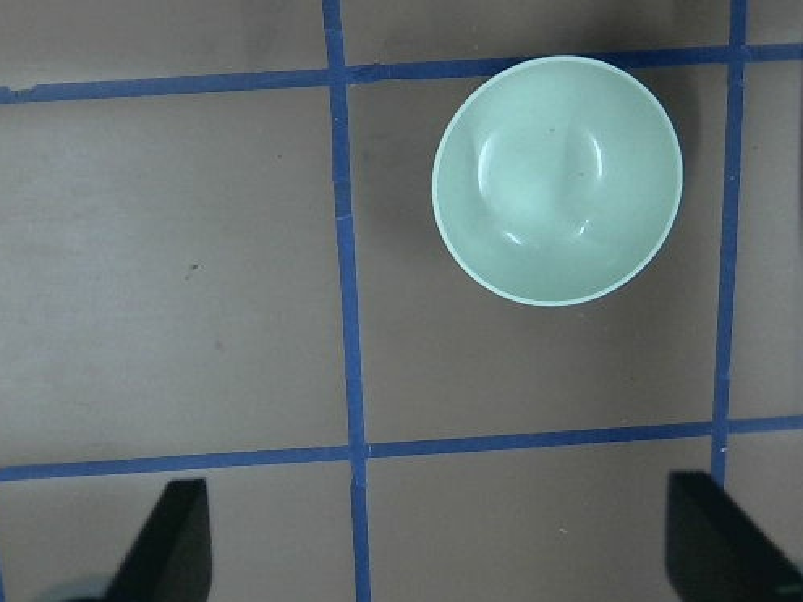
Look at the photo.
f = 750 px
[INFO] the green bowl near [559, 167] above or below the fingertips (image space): Above
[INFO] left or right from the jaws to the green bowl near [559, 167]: Right
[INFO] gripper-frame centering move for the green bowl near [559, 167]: Right: 97 millimetres, up: 63 millimetres
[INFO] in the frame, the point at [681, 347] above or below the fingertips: Above
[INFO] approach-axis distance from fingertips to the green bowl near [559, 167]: 300 millimetres
